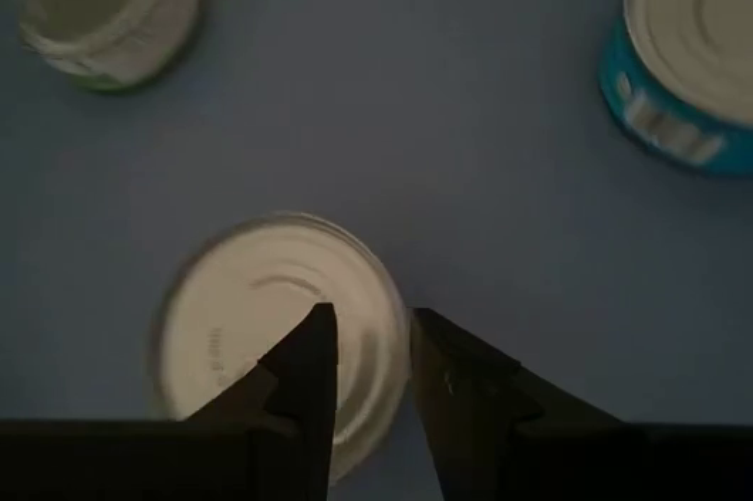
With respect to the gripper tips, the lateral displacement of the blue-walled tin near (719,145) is 105mm to the right.
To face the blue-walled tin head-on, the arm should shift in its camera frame up.
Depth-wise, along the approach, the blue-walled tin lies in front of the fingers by 44mm.
